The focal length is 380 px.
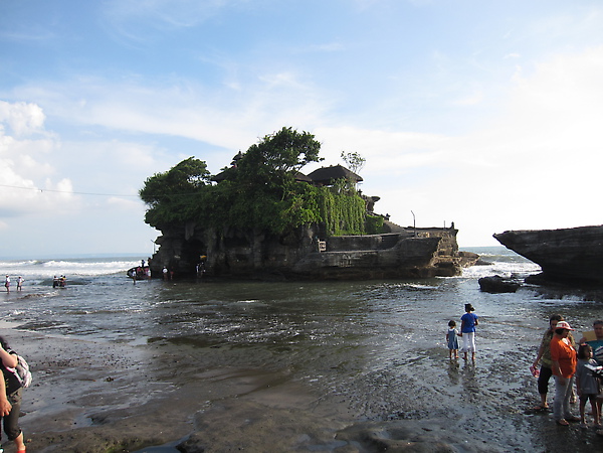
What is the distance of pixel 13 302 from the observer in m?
24.5

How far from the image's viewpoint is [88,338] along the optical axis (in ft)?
43.6

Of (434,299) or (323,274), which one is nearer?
(434,299)

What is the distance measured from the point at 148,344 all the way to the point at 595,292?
22.9 meters

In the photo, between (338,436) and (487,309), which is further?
(487,309)

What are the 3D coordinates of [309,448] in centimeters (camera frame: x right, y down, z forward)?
(10, 297, 512)

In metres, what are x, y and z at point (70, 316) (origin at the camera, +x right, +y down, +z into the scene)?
(-11.04, 4.30, 18.30)

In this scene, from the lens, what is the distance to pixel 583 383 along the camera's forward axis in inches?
223

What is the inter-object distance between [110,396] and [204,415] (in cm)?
240

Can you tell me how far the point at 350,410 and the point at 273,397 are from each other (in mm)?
1571

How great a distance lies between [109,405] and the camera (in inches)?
273

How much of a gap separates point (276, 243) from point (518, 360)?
27987mm

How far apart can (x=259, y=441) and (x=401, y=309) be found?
539 inches

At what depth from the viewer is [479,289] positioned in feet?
84.8

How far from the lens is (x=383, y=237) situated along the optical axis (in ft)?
115

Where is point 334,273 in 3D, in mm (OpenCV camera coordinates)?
(2830, 4048, 33125)

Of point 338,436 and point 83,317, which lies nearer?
point 338,436

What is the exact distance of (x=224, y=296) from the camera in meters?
24.3

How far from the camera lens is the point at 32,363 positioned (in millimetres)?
9914

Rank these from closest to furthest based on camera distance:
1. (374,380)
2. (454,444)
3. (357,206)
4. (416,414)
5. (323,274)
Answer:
1. (454,444)
2. (416,414)
3. (374,380)
4. (323,274)
5. (357,206)

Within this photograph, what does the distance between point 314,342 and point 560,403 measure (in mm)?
6966

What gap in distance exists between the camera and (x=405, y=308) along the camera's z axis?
18172 mm

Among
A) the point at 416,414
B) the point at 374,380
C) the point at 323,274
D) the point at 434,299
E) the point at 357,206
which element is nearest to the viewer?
the point at 416,414
